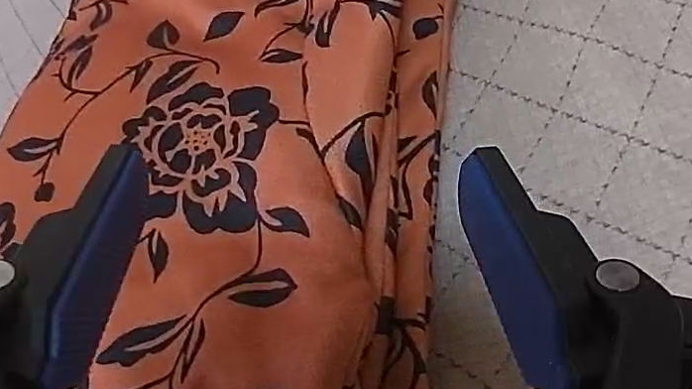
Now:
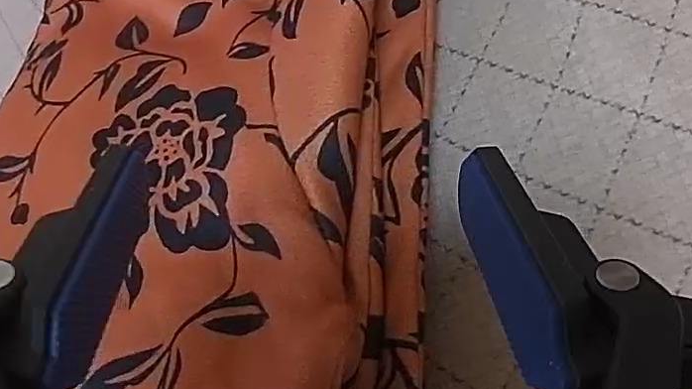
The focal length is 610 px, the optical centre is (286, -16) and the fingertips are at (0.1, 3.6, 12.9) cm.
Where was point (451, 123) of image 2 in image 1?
[459, 137]
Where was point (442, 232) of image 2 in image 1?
[446, 233]
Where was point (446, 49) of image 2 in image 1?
[458, 71]
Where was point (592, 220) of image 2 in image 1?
[583, 227]
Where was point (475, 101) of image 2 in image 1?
[482, 119]
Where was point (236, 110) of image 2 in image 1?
[269, 107]
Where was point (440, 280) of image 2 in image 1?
[442, 275]
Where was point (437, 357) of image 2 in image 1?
[437, 343]
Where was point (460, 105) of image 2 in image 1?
[468, 122]
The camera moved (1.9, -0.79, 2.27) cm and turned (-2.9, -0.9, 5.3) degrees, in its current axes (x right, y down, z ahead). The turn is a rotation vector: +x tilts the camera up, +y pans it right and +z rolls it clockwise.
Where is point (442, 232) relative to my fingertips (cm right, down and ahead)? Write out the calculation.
Match in image 1: (446, 233)
Lens distortion: noticeable, but triangulation still works here
Without the rotation = (446, 233) rotated by (2.9, 0.9, -5.3) degrees = (474, 183)
Parallax in y = 183 − 232 = -49 px
Pixels from centre = 183 − (-16) = 199 px
Depth = (focal length × move down − pixels from centre × move ahead) / parallax = (610 × (-0.79) − 199 × 2.27) / (-49) = (-481.9 − 451.73) / (-49) = -933.63 / (-49) = 19.1 cm
Right of the camera ≈ 5.3 cm
Down from the camera ≈ 8.5 cm
Offset = (right, down, depth) − fingertips = (5.3, 8.5, 19.1) − (0.1, 3.6, 12.9) = (5.2, 4.9, 6.2) cm
Is that point where the fingertips would close? no
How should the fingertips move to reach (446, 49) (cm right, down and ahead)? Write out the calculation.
Match in image 1: (458, 71)
Lens distortion: too large to triangulate
Depth ≈ 24.1 cm
Right of the camera ≈ 6.5 cm
Down from the camera ≈ 2.6 cm
Offset = (right, down, depth) − fingertips = (6.5, 2.6, 24.1) − (0.1, 3.6, 12.9) = (6.4, -1.0, 11.2) cm
Is that point where the fingertips would close? no
